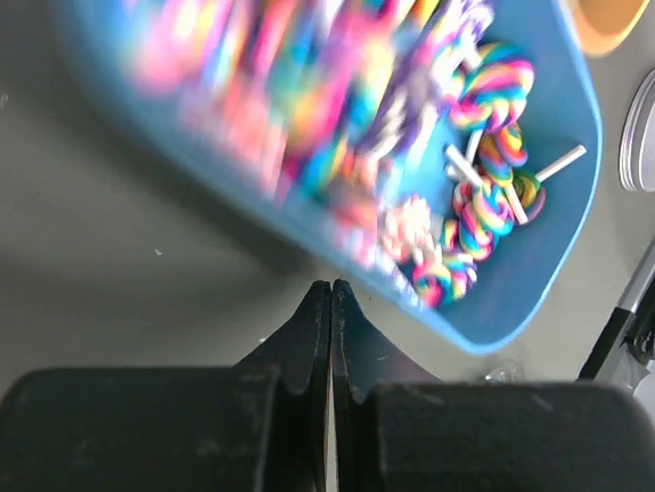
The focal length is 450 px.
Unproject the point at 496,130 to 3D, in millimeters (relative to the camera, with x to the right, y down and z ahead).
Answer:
(66, -46, 173)

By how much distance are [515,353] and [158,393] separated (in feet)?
0.934

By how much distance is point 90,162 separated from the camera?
0.106m

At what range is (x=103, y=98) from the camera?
104 millimetres

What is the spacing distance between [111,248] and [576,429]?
11.2 centimetres

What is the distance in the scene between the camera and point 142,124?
0.361 ft

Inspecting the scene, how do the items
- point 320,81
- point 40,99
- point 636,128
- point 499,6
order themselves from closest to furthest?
point 40,99
point 320,81
point 499,6
point 636,128

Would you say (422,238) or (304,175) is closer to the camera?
(304,175)

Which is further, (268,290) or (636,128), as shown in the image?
(636,128)

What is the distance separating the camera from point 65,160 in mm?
103

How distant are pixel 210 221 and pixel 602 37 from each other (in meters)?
0.154

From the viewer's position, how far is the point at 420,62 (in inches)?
5.41

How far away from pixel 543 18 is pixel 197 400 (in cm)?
16.5

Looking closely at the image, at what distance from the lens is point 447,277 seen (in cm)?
17.5

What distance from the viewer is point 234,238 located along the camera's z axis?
0.445 ft

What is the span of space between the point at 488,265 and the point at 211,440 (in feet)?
0.578

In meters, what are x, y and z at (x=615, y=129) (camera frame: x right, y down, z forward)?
(0.184, -0.074, 0.279)

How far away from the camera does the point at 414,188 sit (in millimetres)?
169

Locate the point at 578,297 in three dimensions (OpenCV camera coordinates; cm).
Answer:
(18.1, 3.7, 31.9)

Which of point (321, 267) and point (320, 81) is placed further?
point (321, 267)

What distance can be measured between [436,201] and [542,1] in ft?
0.251

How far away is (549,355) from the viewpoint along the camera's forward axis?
1.035 ft

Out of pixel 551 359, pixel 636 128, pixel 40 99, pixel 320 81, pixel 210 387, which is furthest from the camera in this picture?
pixel 551 359
